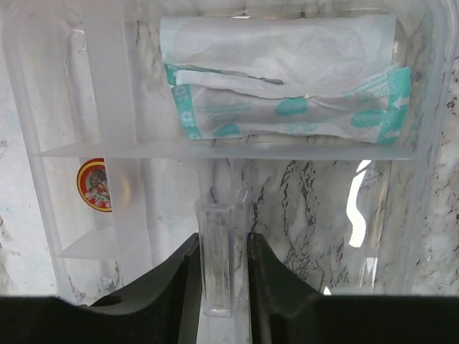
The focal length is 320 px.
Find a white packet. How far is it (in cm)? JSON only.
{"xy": [321, 51], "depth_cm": 12.0}
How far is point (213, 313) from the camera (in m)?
0.145
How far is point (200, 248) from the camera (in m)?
0.133
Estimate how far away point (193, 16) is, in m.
0.122
